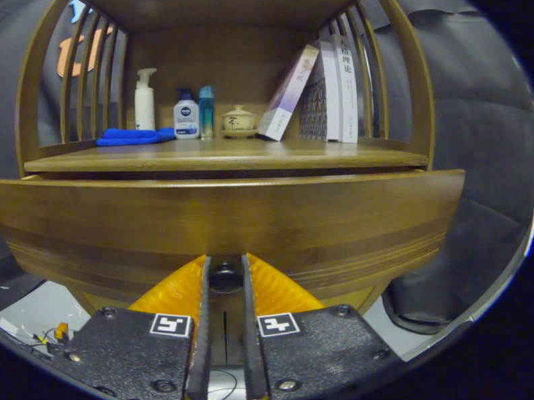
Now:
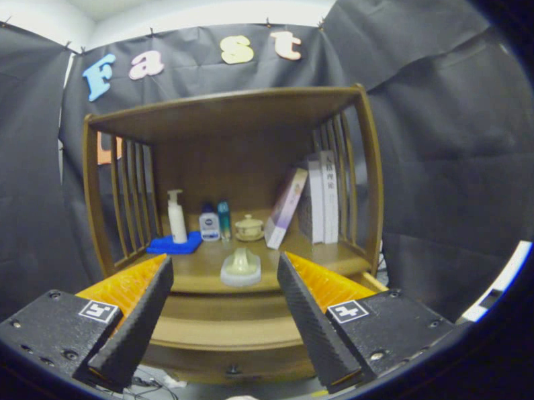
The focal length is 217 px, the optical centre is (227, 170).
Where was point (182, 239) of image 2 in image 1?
[148, 127]
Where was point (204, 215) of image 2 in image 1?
[180, 102]
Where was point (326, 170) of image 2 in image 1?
[341, 52]
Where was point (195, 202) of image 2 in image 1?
[171, 90]
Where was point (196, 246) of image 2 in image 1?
[165, 139]
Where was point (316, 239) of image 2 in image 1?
[331, 135]
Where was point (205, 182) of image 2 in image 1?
[187, 70]
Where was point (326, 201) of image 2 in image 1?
[343, 86]
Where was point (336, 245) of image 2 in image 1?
[355, 144]
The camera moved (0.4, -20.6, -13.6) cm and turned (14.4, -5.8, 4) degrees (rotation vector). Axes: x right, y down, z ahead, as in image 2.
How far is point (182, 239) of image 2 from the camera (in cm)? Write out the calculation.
In image 1: (148, 127)
Lens distortion: too large to triangulate
Depth ≈ 61.6 cm
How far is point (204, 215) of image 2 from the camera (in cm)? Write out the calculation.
In image 1: (180, 102)
Lens distortion: too large to triangulate
Depth ≈ 66.3 cm
